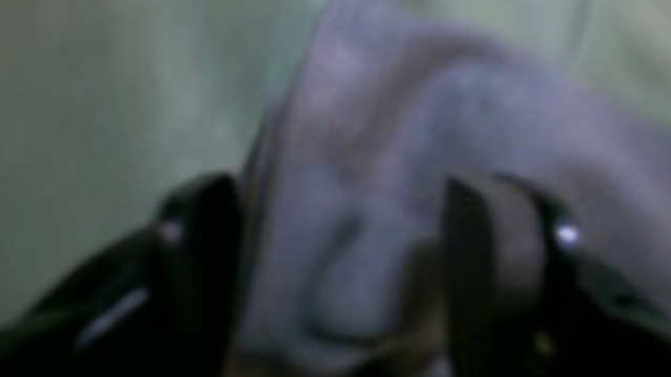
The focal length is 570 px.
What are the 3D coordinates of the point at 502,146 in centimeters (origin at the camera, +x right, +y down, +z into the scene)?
(4.8, -1.2, 16.3)

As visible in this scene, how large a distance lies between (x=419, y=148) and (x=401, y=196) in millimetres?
15

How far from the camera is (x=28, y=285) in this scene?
159 mm

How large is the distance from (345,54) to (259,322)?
79mm

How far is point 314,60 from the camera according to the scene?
0.552ft

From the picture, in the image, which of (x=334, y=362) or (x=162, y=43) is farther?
(x=162, y=43)

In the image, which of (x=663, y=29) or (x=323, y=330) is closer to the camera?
(x=323, y=330)

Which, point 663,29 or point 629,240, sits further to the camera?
point 663,29

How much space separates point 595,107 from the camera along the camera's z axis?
0.589ft

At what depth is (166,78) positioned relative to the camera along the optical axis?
7.08 inches

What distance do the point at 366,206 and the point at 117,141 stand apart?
7.8 centimetres

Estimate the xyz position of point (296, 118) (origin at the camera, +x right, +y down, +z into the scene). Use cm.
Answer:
(-1.0, -1.9, 15.9)

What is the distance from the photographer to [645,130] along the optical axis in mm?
184

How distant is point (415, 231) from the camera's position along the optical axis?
153 millimetres

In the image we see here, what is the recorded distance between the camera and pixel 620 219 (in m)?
0.161

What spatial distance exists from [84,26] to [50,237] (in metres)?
0.067

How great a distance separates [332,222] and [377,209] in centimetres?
1.3

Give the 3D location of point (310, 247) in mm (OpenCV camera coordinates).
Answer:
(-7, 16, 151)

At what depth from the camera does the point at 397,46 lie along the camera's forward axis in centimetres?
16.9

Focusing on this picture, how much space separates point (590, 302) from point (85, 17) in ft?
0.558

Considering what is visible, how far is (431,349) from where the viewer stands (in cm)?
14.4
